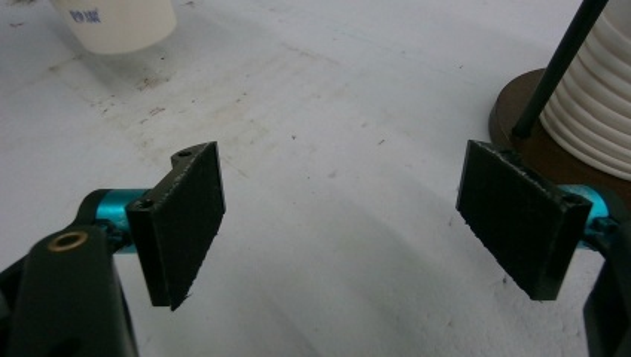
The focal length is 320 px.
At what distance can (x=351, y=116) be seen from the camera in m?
0.177

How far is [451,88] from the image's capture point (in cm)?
19.0

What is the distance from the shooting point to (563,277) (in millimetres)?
72

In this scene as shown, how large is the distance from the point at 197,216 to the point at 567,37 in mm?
138

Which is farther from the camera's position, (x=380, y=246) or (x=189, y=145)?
(x=189, y=145)

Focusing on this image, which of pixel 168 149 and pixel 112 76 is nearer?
pixel 168 149

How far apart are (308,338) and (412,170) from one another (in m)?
0.086

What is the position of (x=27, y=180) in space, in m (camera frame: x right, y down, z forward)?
(-0.139, 0.001, 0.155)

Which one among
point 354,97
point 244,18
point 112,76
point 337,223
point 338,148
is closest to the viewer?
point 337,223

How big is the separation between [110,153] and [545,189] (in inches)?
7.15

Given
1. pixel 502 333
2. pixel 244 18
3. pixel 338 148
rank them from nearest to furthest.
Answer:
pixel 502 333 → pixel 338 148 → pixel 244 18

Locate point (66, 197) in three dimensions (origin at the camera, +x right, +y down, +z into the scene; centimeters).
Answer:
(-11.5, 0.9, 14.8)

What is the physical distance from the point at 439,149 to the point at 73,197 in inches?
6.87

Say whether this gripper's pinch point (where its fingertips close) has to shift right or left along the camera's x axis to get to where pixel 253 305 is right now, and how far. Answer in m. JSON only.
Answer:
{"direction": "left", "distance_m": 0.031}

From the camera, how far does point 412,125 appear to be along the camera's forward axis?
0.171 meters

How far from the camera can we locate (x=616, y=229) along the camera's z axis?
0.067m

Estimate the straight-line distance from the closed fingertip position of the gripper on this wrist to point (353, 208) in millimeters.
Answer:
28

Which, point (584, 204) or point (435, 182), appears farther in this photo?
point (435, 182)

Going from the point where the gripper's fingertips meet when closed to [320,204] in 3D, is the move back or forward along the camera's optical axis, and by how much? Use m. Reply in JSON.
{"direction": "forward", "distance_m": 0.028}

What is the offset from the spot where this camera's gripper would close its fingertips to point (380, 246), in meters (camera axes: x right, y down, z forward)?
(0.017, 0.020, 0.015)

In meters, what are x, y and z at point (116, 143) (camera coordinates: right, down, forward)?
(-0.104, -0.018, 0.169)

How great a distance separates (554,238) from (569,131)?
3.80 inches

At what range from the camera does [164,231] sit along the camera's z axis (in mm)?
70

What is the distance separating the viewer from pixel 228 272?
0.401 feet

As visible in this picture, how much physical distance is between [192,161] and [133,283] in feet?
0.207

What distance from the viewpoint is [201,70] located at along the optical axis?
0.688 feet

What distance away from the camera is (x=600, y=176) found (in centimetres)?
13.2
